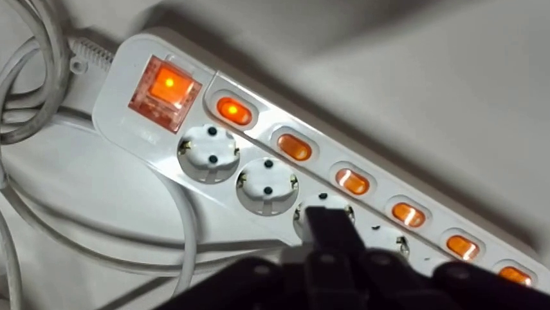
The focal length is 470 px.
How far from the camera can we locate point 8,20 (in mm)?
303

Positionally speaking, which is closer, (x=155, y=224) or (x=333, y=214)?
(x=333, y=214)

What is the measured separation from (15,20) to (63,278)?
0.664 ft

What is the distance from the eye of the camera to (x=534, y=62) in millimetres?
302

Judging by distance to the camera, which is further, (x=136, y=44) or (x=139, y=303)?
(x=139, y=303)

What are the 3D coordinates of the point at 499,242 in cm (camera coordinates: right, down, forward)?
(14.2, 5.6, 30.6)

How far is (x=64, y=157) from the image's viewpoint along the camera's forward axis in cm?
33.6

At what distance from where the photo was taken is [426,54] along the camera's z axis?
0.302 metres

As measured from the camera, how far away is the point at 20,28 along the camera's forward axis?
11.98 inches

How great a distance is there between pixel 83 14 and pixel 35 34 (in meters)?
0.034

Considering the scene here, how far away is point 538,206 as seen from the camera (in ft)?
1.095

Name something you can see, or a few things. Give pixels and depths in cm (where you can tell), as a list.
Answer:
- cord (92, 53)
- large switch (166, 91): 27.6 cm
- adapter (322, 164): 29.4 cm

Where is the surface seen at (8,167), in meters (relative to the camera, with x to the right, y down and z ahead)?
(-0.200, 0.009, 0.341)

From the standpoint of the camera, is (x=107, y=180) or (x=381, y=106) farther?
(x=107, y=180)

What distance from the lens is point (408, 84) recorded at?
0.308m

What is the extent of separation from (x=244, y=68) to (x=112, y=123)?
0.297 ft

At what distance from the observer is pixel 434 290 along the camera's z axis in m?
0.107

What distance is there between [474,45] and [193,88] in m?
0.171
